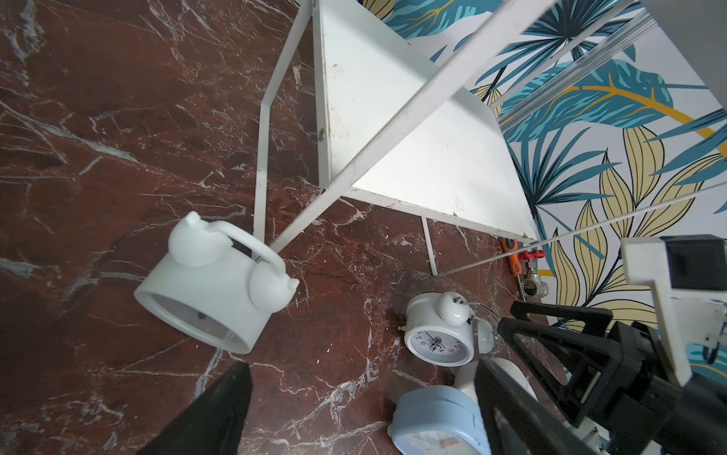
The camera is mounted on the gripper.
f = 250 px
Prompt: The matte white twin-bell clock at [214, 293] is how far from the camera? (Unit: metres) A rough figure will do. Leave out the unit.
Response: 0.16

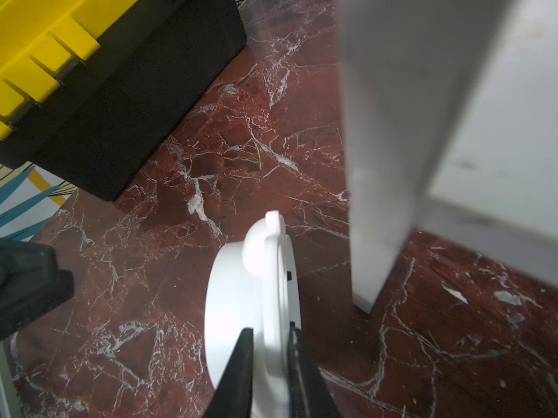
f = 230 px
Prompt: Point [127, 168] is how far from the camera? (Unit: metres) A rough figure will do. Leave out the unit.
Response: 0.31

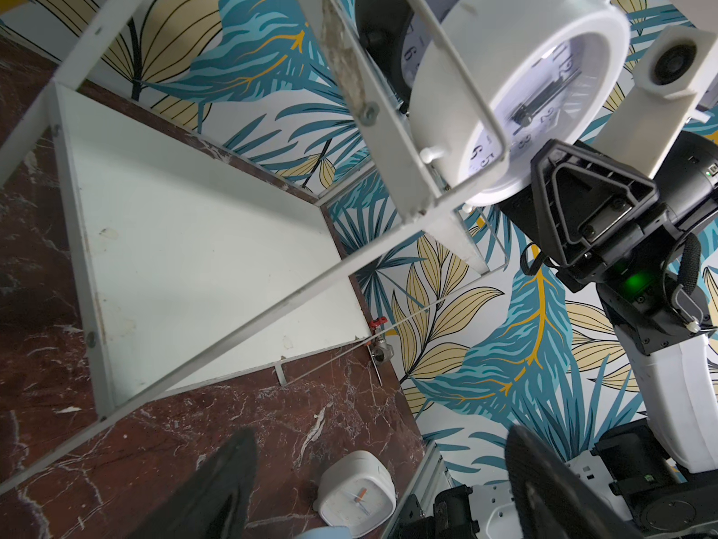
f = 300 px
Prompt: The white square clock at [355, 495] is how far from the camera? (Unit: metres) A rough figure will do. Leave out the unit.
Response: 0.40

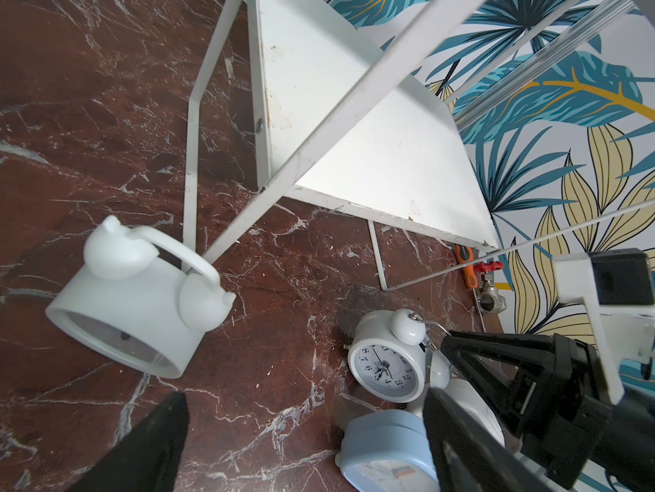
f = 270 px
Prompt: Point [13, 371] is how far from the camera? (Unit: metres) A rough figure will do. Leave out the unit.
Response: 0.16

